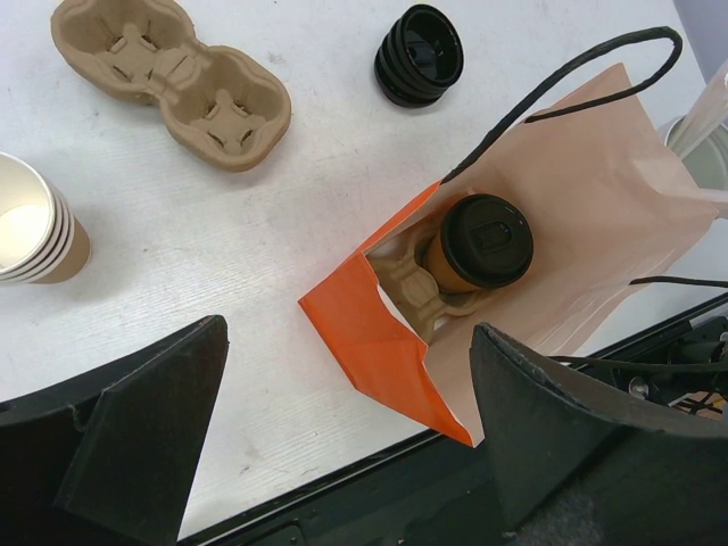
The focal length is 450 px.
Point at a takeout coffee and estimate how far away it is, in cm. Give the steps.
Pixel: (481, 249)
Endpoints: (478, 195), (478, 289)
Size in the image = 289 − 195 = 94 px
Physical size ≈ 8.4 cm
Depth = focal length × physical size ÷ size in the image = 450 × 8.4 ÷ 94 = 40.2 cm
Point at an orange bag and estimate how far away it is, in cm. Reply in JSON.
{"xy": [612, 205], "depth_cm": 31.3}
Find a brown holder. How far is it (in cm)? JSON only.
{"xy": [225, 108], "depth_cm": 45.1}
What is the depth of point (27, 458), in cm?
6.2
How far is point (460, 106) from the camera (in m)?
0.548
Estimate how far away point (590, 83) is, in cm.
26.7
